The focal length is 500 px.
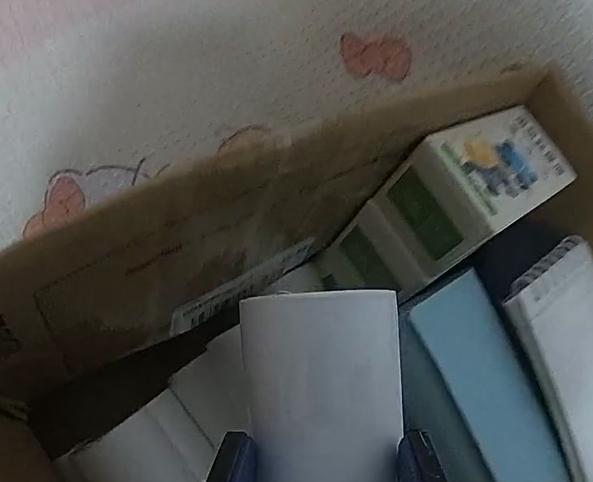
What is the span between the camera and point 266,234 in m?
0.18

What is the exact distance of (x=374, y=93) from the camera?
31.8cm

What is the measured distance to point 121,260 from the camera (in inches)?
5.10

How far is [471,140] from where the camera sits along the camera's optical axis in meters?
0.20

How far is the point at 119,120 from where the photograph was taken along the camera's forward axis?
1.029 ft

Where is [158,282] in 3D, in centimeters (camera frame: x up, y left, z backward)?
(-1.3, 4.5, -15.8)

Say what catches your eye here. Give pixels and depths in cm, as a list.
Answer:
- white roll (323, 428): 11.2 cm

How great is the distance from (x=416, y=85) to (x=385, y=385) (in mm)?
223

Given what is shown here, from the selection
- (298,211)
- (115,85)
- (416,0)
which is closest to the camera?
(298,211)

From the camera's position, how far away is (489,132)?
203 millimetres

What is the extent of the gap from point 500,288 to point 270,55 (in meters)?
0.24

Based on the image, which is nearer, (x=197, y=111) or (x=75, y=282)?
(x=75, y=282)

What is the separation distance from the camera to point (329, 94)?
343mm

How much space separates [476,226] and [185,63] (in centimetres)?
24.7

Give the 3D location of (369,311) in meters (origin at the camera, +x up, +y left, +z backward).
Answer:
(-0.017, -0.018, -0.123)

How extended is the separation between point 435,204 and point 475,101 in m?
0.05

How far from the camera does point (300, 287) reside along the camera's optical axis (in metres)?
0.25
